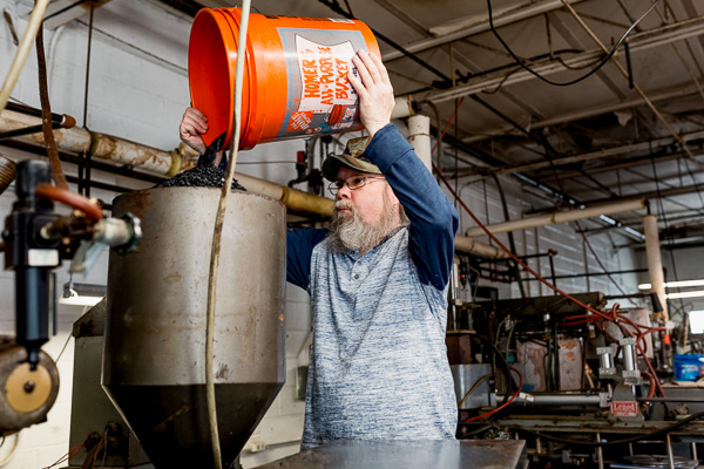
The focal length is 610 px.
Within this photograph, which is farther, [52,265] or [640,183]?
[640,183]

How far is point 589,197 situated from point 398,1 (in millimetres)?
5927

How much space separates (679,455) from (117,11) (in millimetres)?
3959

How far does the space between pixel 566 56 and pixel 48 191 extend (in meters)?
3.66

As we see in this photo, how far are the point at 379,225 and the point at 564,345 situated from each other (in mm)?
3076

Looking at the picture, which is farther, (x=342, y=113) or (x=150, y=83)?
(x=150, y=83)

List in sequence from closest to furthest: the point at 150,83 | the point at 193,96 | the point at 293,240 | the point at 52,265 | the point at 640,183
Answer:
the point at 52,265, the point at 193,96, the point at 293,240, the point at 150,83, the point at 640,183

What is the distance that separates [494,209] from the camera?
7102 mm

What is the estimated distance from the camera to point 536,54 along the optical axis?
4.37 metres

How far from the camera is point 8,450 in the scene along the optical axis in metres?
2.41

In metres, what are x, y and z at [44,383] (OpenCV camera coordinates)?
(-0.31, 0.15, 0.61)

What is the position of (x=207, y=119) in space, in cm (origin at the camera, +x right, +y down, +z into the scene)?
(-32, -26, 134)

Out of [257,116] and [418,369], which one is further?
[418,369]

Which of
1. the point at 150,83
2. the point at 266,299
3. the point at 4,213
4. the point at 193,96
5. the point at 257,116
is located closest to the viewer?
the point at 266,299

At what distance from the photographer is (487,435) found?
3.11 m

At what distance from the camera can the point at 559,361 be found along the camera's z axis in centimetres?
391

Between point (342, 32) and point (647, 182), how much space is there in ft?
26.2

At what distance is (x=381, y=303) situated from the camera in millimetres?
1430

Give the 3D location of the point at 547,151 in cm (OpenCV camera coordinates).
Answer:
(188, -80, 584)

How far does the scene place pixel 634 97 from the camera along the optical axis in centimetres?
527

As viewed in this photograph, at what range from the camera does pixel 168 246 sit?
0.85 metres

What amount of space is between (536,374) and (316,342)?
333cm

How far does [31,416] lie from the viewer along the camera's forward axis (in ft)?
1.97
